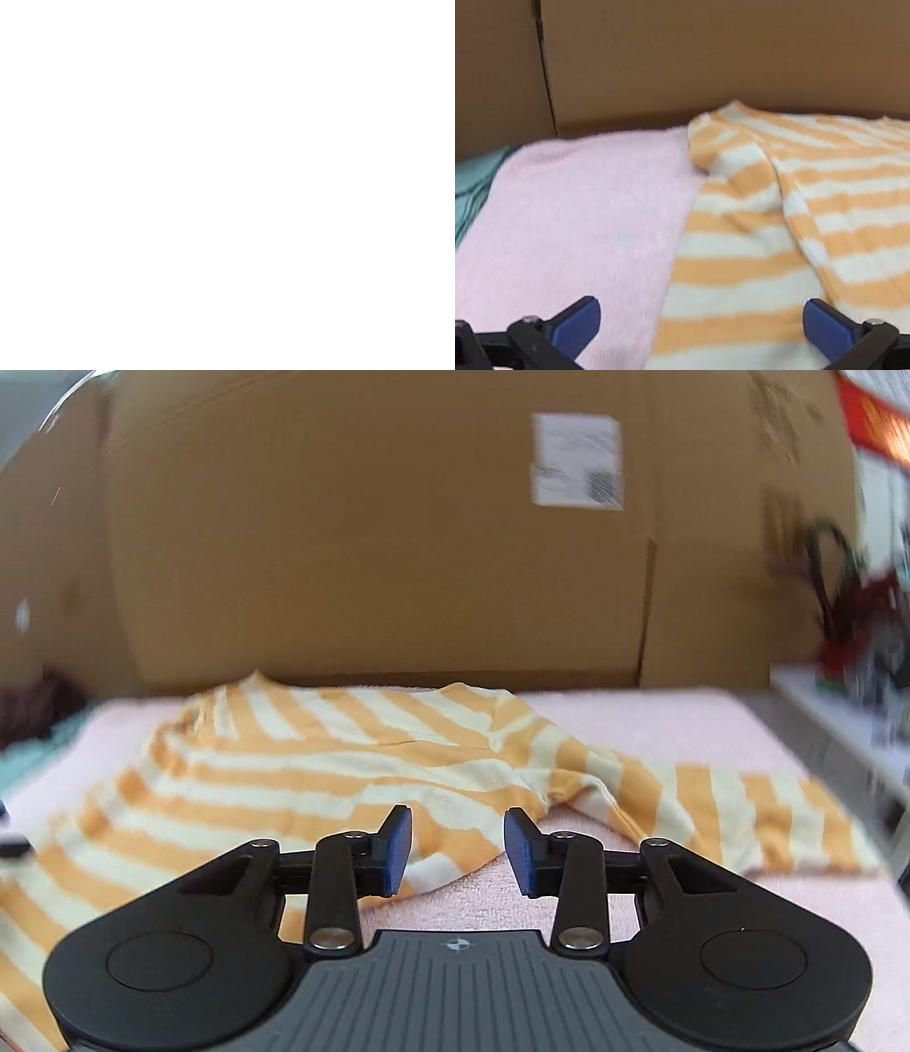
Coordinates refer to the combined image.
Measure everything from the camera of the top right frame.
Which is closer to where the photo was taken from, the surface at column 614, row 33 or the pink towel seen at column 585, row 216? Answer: The pink towel seen at column 585, row 216 is closer to the camera.
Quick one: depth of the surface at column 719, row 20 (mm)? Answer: I'd say 387mm.
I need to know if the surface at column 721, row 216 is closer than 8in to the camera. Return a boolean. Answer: False
